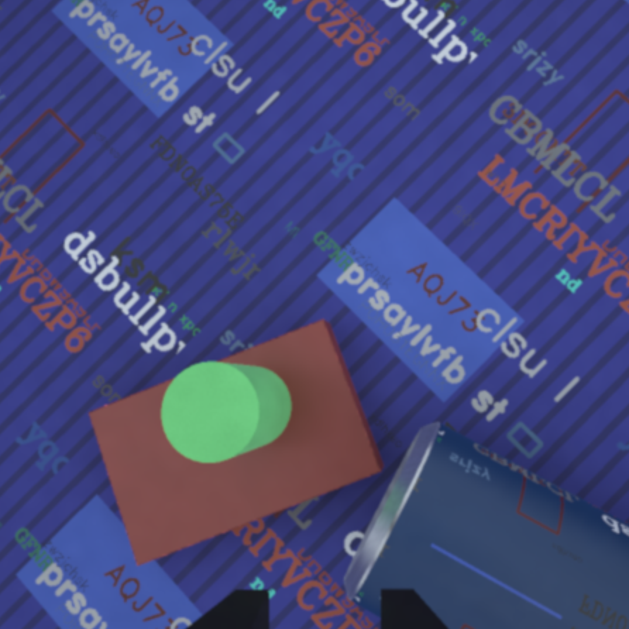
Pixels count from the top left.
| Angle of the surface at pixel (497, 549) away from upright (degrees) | 73 deg |
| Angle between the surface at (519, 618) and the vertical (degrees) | 83 deg |
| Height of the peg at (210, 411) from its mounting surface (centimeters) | 4.7 cm |
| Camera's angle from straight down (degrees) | 12 deg |
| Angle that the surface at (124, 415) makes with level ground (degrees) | 0 deg |
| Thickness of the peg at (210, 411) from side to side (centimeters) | 3.1 cm |
